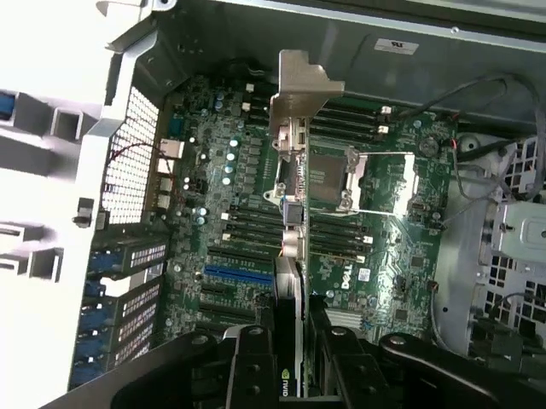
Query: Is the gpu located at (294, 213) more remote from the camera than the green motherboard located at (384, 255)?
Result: No
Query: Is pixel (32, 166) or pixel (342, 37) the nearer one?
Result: pixel (342, 37)
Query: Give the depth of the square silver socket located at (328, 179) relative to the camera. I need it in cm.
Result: 35.5
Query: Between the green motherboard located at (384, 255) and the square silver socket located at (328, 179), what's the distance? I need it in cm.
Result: 9.9
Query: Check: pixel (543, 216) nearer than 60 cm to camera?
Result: Yes
